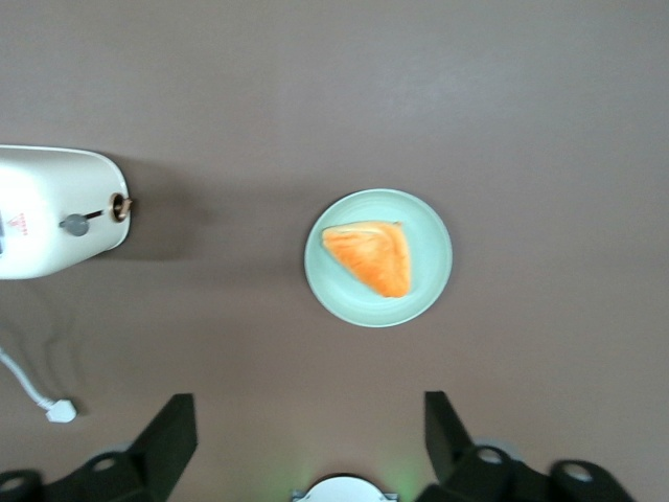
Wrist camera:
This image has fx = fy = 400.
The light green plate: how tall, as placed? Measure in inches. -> It stands 0.7 inches high.
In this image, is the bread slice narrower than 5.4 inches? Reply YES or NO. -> YES
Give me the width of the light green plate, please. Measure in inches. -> That'd be about 8.0 inches.
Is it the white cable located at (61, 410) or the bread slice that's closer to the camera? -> Pretty sure it's the bread slice.
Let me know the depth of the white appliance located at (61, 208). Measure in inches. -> That's 16.6 inches.
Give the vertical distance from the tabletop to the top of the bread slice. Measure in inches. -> Its top is 1.7 inches up.
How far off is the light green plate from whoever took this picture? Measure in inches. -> The camera is 22.9 inches from the light green plate.
